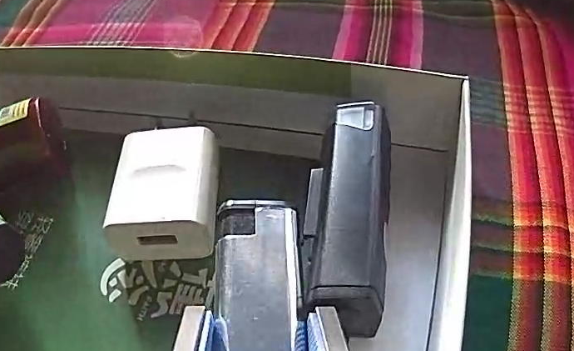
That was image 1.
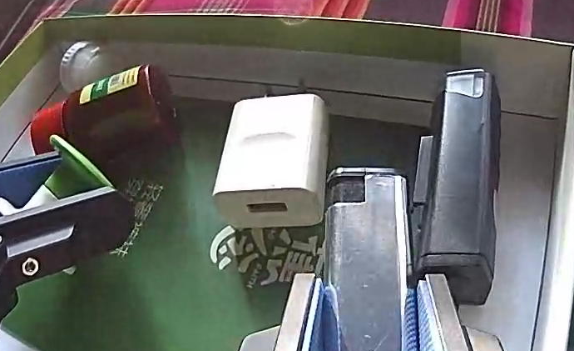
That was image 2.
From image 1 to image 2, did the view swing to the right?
No.

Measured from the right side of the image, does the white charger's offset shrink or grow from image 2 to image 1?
Grow.

